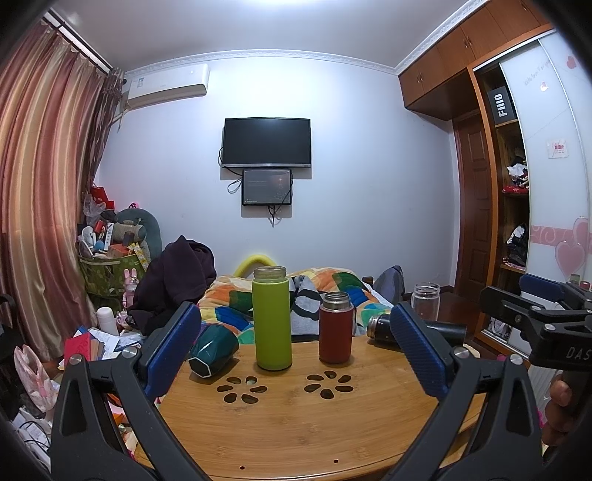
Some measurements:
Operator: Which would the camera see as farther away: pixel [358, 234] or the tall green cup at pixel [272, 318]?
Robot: I think pixel [358, 234].
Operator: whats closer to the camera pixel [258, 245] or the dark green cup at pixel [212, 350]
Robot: The dark green cup at pixel [212, 350] is nearer the lens.
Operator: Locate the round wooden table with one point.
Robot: [296, 425]
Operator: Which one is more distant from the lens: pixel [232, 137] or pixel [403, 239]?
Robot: Pixel [403, 239] is the more distant one.
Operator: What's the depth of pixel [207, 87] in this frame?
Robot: I'd say 1.66 m.
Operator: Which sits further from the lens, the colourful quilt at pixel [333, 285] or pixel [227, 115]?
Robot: Looks like pixel [227, 115].
